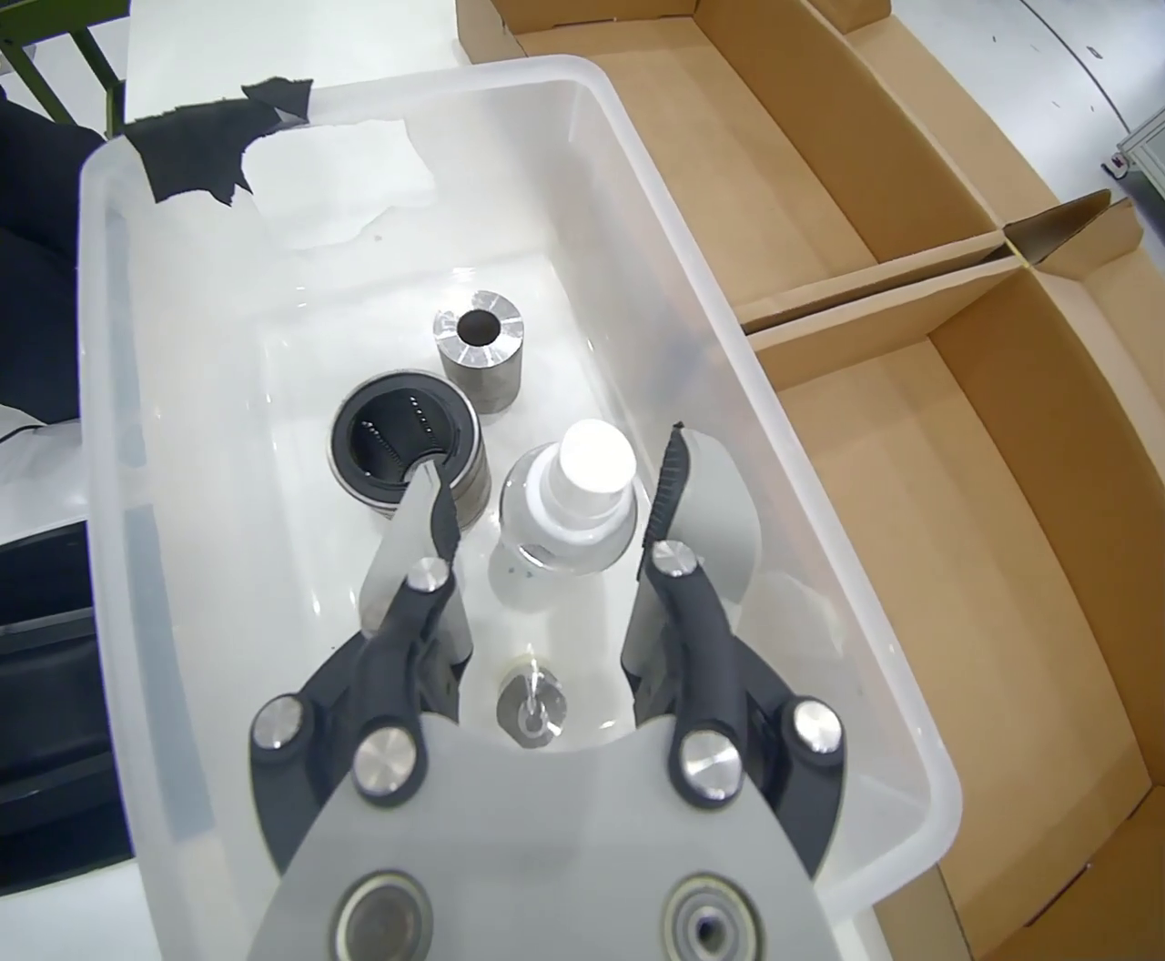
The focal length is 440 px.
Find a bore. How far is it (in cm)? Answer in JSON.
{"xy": [481, 351], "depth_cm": 18.0}
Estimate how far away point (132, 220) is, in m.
0.15
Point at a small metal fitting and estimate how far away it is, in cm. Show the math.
Location: (531, 706)
Edge pixels: (506, 679), (560, 733)
Apparent size = √((560 - 506)² + (733 - 679)²) = 76 px
Real size ≈ 3.3 cm
Depth = focal length · real size / apparent size = 440 · 3.3 / 76 = 19.1 cm
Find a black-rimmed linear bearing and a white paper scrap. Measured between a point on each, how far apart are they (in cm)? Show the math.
Black-rimmed linear bearing: at (400, 443), depth ≈ 18.6 cm
White paper scrap: at (336, 187), depth ≈ 18.1 cm
Gap across the image ≈ 11.3 cm
Depth gap = 18.6 - 18.1 = 0.5 cm
Distance = √(gap across the image² + depth gap²) = √(11.3² + 0.5²) = 11.3 cm
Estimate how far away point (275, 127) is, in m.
0.15
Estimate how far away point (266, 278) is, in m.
0.21
